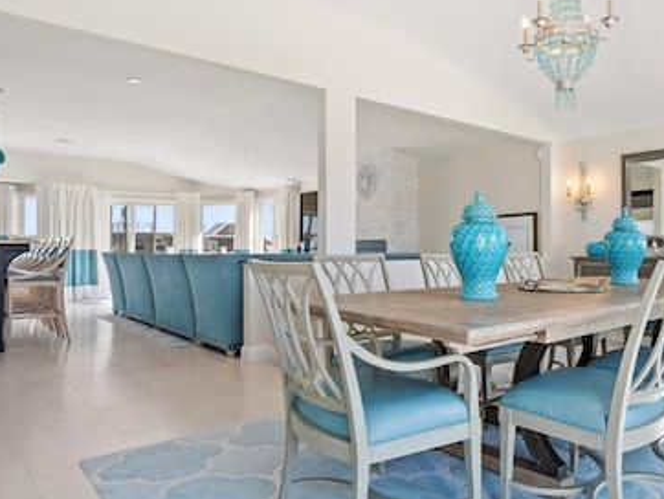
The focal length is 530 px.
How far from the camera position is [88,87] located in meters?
6.00

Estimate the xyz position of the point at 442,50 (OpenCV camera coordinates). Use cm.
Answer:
(94, -166, 423)

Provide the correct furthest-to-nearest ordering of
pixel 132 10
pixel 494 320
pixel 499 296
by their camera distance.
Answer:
1. pixel 132 10
2. pixel 499 296
3. pixel 494 320

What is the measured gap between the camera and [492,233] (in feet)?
6.23

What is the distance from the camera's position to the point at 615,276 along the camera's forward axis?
8.29 feet

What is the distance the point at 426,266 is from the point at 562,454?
4.25 ft

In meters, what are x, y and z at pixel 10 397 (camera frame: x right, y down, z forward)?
(-1.84, 0.86, 3.49)

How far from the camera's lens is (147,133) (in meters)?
8.16

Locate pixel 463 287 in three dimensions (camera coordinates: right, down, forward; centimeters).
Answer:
(54, 15, 206)

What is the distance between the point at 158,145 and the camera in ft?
29.9

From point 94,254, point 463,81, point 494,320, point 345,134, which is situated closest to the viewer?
point 494,320

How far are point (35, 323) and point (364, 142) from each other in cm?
454

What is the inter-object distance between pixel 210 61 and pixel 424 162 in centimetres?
464

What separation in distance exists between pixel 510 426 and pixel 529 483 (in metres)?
0.30

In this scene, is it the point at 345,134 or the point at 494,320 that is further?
the point at 345,134

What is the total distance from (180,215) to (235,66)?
838 cm

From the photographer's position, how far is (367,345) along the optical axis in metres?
2.46

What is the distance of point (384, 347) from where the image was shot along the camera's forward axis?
2558 millimetres

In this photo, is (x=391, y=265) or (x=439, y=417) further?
(x=391, y=265)

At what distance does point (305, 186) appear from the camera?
1062cm

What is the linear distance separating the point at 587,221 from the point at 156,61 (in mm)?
4446

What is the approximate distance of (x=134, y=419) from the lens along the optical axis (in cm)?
298
